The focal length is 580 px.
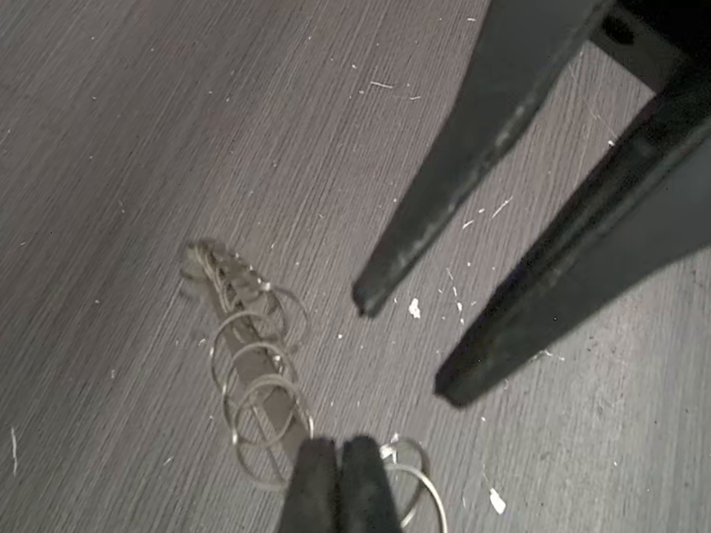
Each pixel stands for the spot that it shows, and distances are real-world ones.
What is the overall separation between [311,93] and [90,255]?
18.1 centimetres

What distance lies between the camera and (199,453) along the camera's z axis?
34.8cm

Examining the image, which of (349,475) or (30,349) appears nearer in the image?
(349,475)

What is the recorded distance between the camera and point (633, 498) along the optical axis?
0.360m

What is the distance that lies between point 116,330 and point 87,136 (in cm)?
13.0

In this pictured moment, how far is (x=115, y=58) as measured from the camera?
405mm

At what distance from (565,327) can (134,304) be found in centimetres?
32.6

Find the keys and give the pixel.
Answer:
(205, 267)

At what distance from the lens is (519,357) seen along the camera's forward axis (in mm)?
88

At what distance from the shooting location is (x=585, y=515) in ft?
1.170

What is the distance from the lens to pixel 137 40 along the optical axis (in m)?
0.410

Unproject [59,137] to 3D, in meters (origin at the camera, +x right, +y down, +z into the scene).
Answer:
(-0.207, -0.085, 0.387)

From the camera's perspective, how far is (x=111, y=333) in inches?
14.16

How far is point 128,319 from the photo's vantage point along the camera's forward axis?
0.362 m

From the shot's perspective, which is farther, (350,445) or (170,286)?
(170,286)

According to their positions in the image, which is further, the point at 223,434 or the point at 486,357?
the point at 223,434

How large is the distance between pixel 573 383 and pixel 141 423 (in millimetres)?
255

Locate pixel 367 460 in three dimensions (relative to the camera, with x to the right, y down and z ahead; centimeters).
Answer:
(0.1, 2.5, 9.2)
